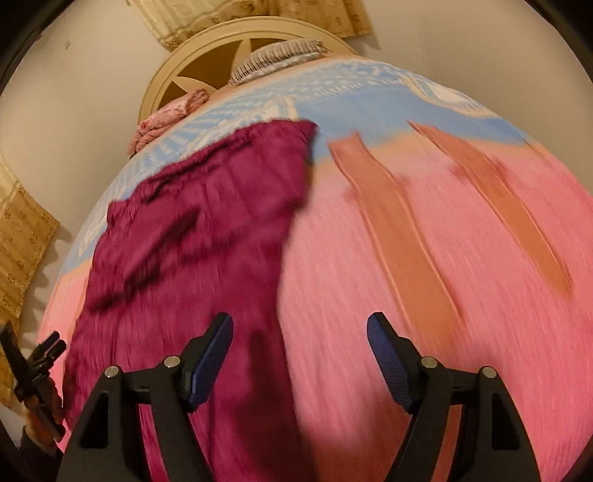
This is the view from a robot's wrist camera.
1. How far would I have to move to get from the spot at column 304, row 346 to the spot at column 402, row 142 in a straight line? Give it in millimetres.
247 millimeters
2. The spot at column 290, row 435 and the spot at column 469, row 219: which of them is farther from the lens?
The spot at column 469, row 219
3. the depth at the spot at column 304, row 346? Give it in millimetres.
129 millimeters
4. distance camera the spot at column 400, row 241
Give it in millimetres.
150 millimeters
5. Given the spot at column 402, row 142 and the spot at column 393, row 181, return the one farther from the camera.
The spot at column 402, row 142
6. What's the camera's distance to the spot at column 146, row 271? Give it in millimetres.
213 millimeters
